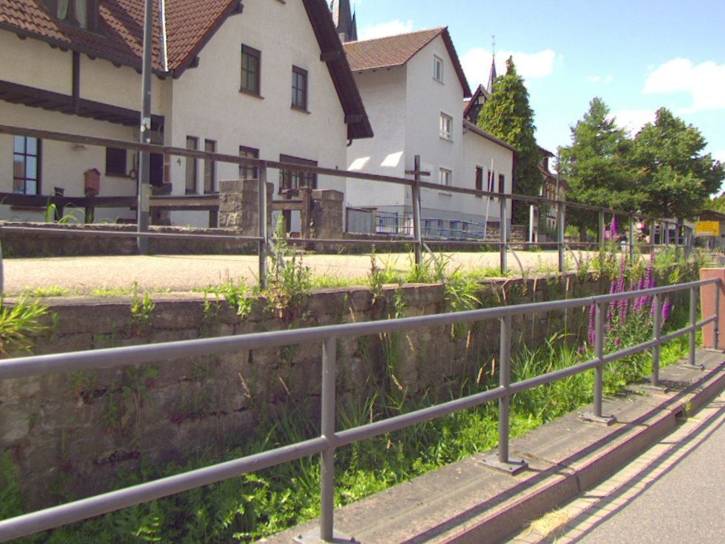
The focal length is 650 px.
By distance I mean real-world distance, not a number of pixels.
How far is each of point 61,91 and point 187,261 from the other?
26.7 ft

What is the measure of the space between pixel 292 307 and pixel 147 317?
1166 millimetres

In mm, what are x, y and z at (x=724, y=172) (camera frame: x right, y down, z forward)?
(35635, -9728, 72366)

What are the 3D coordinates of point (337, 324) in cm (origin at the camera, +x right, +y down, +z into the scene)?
(-21, 38, 506)

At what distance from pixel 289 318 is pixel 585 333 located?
617 cm

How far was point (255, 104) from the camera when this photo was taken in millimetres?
17967

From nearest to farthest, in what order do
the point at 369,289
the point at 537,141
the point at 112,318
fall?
1. the point at 112,318
2. the point at 369,289
3. the point at 537,141

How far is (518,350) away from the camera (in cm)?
771

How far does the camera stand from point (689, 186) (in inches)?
2747

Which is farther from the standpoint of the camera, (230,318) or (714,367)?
(714,367)

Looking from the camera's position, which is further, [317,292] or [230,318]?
[317,292]

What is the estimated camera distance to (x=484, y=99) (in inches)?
2195

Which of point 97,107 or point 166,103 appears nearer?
point 97,107

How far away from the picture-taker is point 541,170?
48836 mm

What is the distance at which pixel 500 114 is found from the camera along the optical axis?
1883 inches

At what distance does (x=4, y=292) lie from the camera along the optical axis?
355 cm

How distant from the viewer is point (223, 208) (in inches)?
384

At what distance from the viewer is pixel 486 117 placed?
49.1m

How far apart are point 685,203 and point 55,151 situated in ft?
249

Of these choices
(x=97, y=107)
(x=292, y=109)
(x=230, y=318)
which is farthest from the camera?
(x=292, y=109)

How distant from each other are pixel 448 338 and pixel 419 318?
53cm

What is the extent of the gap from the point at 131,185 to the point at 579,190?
6166 centimetres

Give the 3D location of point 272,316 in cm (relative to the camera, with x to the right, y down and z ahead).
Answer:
(-63, 30, 456)
